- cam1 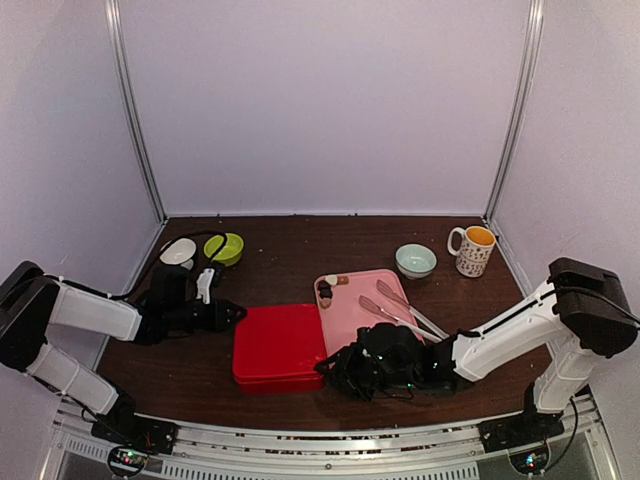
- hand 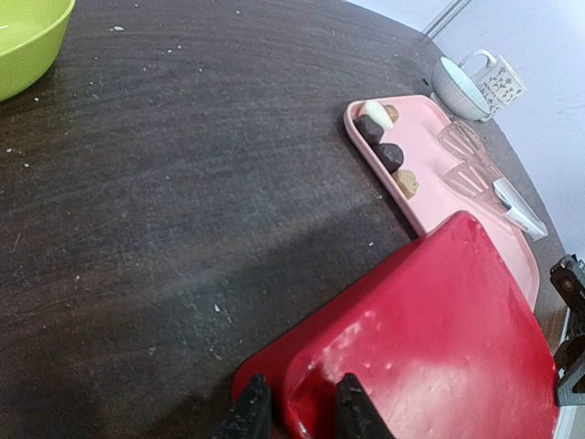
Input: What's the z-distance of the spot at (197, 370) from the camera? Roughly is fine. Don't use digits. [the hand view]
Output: Thirteen centimetres
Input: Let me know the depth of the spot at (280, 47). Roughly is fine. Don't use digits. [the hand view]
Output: Twenty-eight centimetres
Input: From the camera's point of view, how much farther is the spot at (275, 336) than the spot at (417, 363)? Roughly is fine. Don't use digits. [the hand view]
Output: Five centimetres
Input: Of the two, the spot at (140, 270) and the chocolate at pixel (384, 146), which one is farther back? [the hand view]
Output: The chocolate at pixel (384, 146)
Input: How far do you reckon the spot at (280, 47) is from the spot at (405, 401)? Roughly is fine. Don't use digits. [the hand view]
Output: Thirty-two centimetres
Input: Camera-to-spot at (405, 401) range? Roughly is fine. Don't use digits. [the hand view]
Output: Ten centimetres
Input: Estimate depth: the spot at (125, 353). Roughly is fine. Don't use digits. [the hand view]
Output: Twelve centimetres
